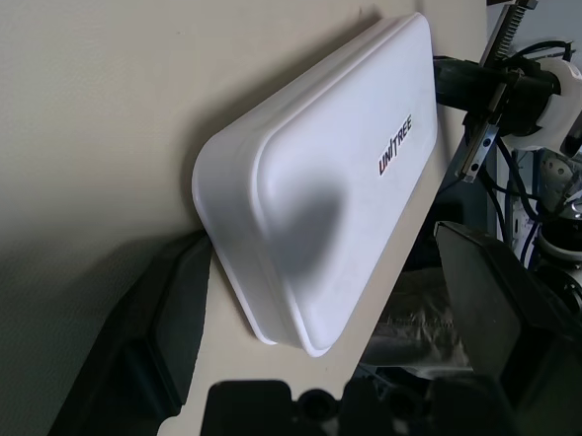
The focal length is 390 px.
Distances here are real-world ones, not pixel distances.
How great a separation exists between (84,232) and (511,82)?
1.149 ft

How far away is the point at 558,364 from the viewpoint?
71 millimetres

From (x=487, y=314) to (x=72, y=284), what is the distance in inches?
4.05

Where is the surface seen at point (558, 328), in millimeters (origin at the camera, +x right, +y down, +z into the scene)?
(51, 21, 72)

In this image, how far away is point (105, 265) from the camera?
10.5 centimetres

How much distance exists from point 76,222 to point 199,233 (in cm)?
4.1

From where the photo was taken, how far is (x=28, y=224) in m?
0.088

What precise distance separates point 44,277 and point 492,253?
11.0 cm

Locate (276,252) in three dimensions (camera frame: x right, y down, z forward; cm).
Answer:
(-0.4, 1.0, 11.7)

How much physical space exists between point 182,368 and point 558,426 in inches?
3.02

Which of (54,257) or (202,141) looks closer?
(54,257)

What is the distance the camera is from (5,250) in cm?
8.5

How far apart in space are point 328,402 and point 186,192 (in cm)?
8.5

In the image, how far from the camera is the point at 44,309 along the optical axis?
93 mm

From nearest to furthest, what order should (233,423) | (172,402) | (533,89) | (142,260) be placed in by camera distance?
(233,423) → (172,402) → (142,260) → (533,89)

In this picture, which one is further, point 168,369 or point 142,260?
point 142,260

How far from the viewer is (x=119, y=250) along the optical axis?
0.356ft

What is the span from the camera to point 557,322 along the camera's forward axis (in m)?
0.074

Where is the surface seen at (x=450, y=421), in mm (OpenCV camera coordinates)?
(24, 31, 58)

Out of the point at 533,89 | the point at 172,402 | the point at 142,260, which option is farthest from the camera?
the point at 533,89

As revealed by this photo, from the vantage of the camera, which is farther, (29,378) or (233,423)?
(29,378)

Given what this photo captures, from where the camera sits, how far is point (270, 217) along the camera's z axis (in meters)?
0.113

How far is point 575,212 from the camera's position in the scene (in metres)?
0.390
